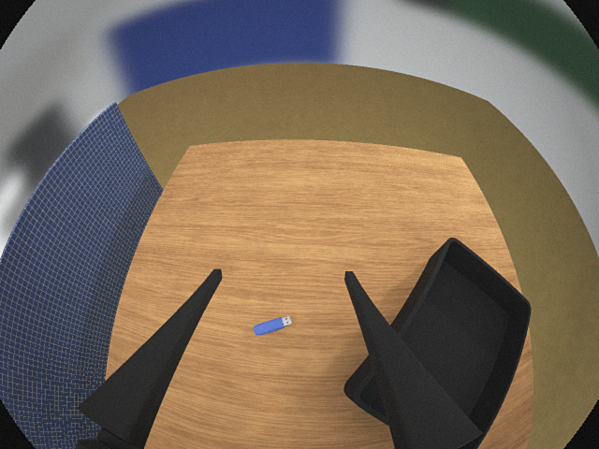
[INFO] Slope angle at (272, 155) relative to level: 0 deg
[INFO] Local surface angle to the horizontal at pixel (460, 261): 90 deg
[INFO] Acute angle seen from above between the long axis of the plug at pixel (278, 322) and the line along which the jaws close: 20 deg
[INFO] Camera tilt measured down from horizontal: 55 deg
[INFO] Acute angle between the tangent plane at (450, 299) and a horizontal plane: 0 deg
